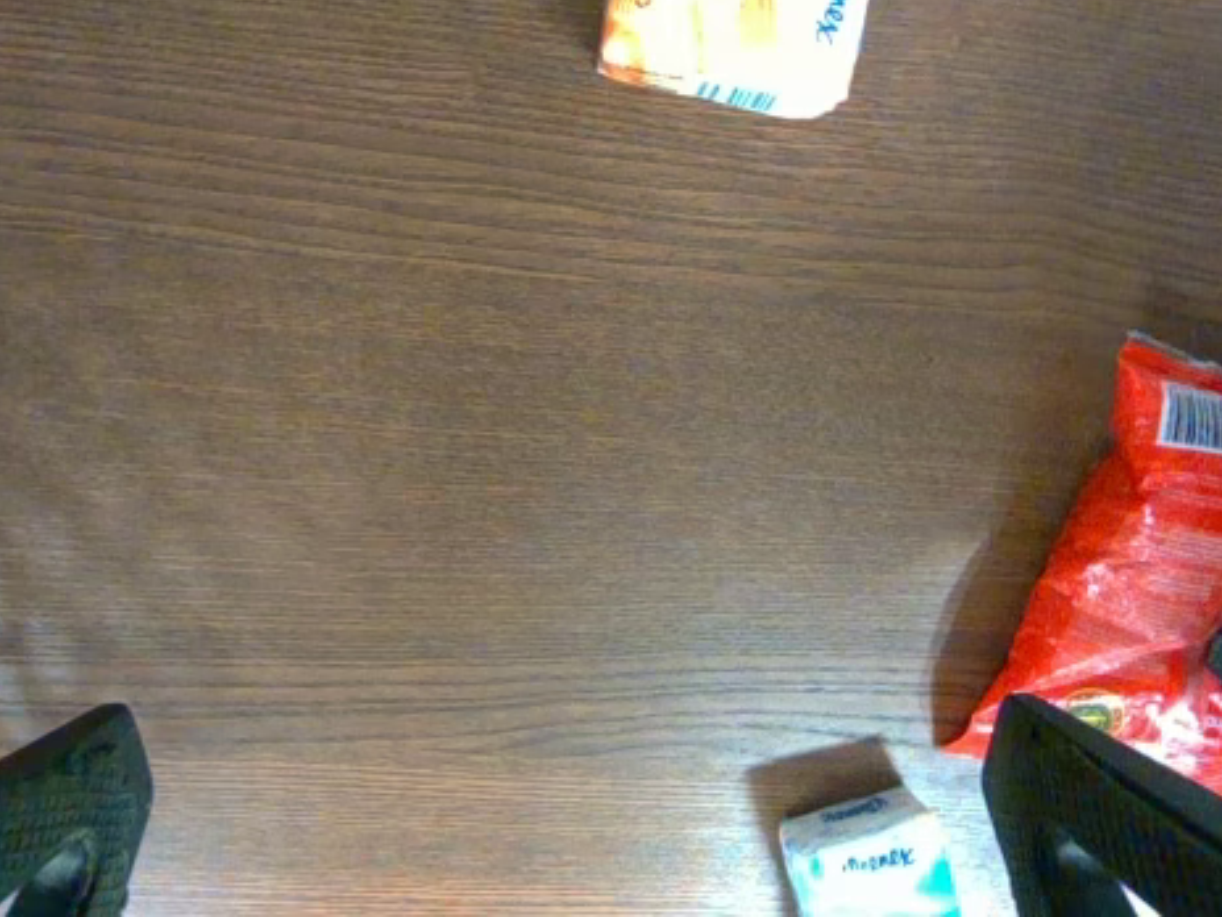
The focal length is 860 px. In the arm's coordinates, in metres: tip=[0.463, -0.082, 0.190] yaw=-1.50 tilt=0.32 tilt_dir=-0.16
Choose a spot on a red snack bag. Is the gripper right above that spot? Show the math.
Red snack bag: pixel (1212, 544)
Going straight down, the gripper lands at: (526, 459)
Error right in the picture: about 0.223 m
Error up in the picture: about -0.023 m
Picture right, in the arm's axes = (cos(yaw), sin(yaw)) = (cos(-1.50), sin(-1.50)) = (0.071, -0.997)
Picture up, in the arm's axes = (-sin(yaw), cos(yaw)) = (0.997, 0.071)
Move = error right * picture right + error up * picture up = 0.223 * (0.071, -0.997) + (-0.023) * (0.997, 0.071) = (-0.007, -0.224) m
New position = tip + move = (0.463, -0.082) + (-0.007, -0.224) = (0.456, -0.306) m
Distance to move = sqrt((-0.007)^2 + (-0.224)^2) = 0.224 m
Lined up (within 0.02 m)? 0.224 >= 0.02, so no
